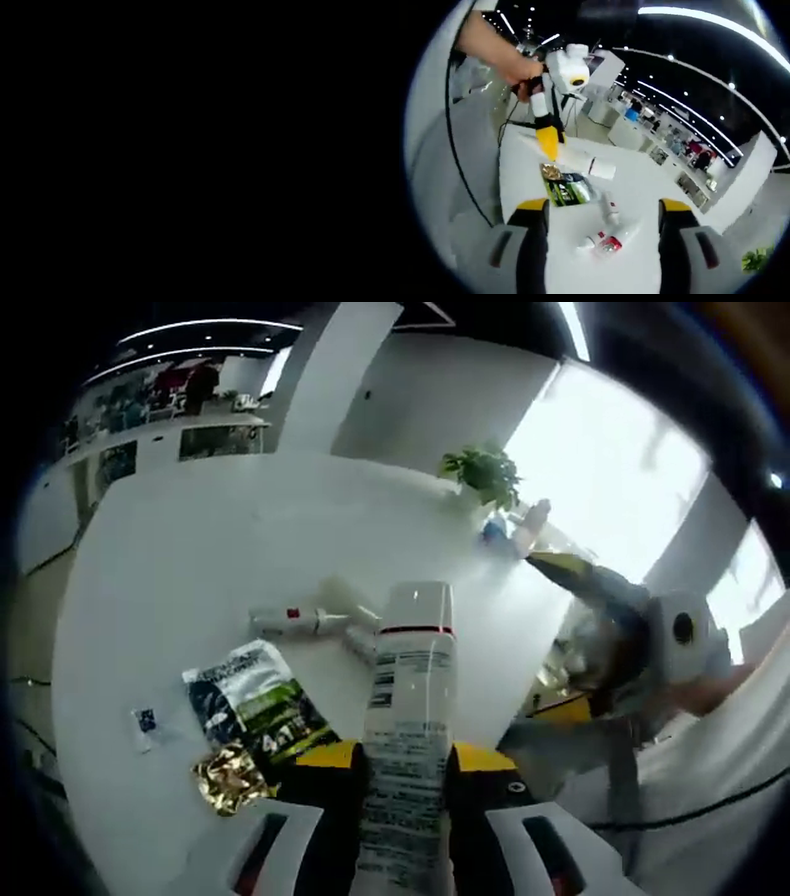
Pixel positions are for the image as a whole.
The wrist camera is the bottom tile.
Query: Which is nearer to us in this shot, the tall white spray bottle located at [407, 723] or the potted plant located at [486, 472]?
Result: The tall white spray bottle.
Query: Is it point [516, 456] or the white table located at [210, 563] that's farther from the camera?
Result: Point [516, 456].
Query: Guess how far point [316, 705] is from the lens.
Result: 255 millimetres.
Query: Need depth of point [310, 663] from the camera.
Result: 286 millimetres.
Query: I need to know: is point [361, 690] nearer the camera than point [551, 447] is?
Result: Yes.
